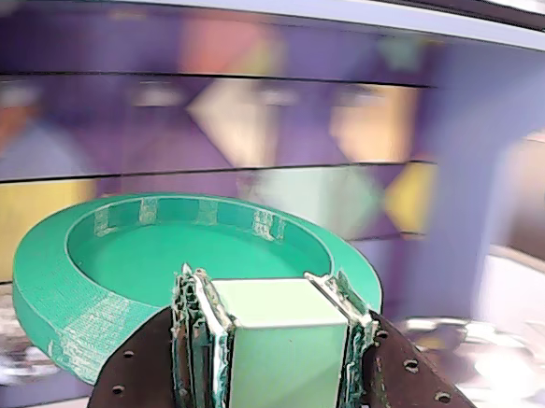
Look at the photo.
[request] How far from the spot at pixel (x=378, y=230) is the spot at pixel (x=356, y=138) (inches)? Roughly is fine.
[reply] 3 in
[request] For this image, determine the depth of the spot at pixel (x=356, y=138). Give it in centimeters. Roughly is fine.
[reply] 38 cm
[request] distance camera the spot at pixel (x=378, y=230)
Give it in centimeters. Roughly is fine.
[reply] 41 cm
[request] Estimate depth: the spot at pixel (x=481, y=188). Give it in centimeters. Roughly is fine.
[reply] 39 cm
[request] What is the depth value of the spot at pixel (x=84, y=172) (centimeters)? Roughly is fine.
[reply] 30 cm
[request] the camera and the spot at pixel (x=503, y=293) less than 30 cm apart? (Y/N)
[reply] N
